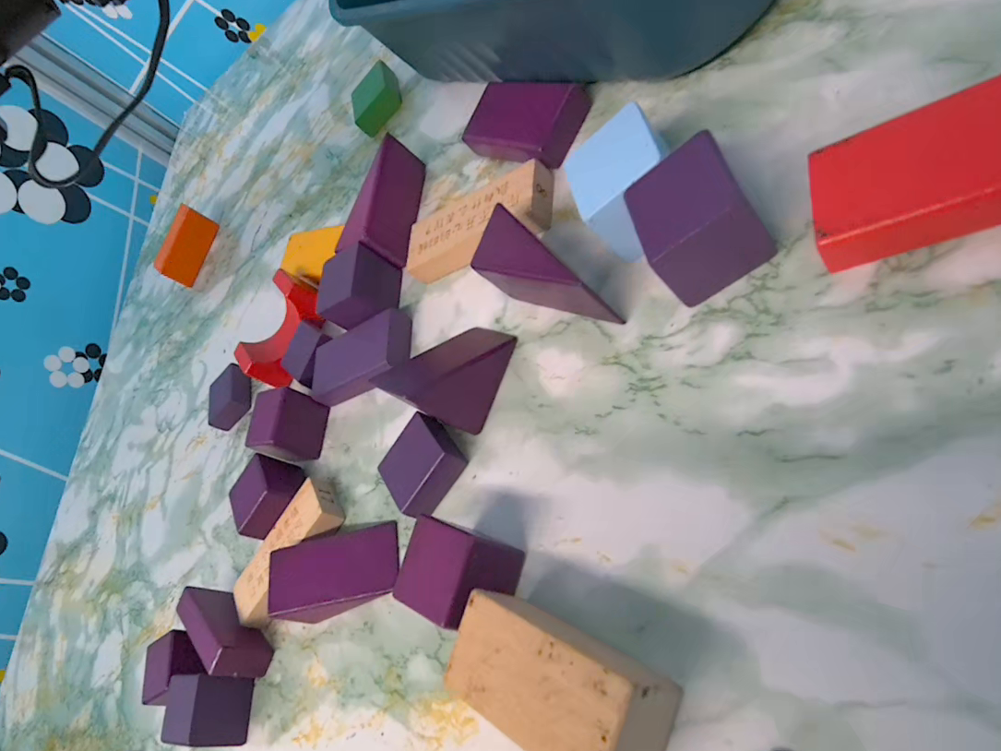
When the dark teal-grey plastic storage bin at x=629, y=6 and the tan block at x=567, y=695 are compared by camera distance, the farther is the dark teal-grey plastic storage bin.
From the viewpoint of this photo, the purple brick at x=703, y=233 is 17.4 cm away.
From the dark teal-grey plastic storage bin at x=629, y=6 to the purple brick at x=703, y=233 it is 8.0 cm.
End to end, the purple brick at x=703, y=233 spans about 4.0 cm.
